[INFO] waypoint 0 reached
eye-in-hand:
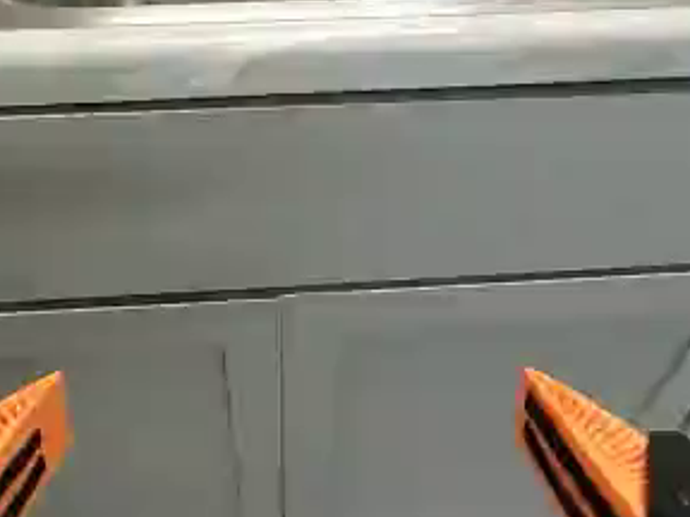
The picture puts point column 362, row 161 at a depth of 15in.
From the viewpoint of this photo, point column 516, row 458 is 26in away.
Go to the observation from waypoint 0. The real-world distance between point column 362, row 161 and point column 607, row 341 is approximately 12in.
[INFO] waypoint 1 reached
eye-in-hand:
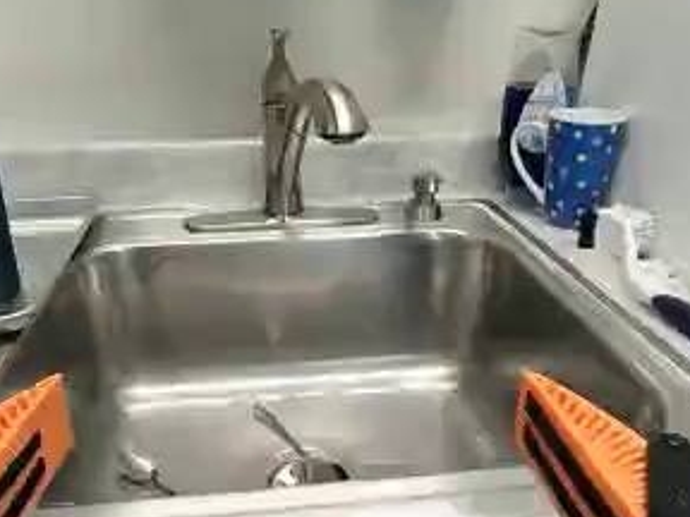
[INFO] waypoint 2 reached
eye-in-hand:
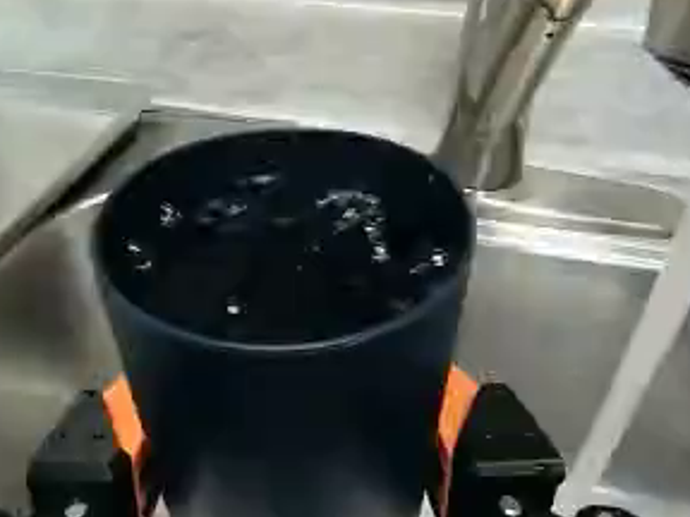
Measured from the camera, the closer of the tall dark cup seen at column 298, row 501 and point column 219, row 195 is the tall dark cup seen at column 298, row 501.
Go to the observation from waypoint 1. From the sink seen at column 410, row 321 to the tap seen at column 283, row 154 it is 11in.
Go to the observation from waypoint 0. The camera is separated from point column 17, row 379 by 18in.
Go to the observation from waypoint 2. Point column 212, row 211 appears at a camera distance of 6in.
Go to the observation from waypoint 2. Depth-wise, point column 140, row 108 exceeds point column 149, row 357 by 13in.
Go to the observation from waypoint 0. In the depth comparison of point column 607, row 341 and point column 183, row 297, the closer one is point column 183, row 297.
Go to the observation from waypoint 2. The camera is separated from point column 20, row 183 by 15in.
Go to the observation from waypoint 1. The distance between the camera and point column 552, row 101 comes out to 30in.
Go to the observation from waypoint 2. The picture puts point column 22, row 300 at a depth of 13in.
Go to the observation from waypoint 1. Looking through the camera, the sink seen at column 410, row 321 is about 31in away.
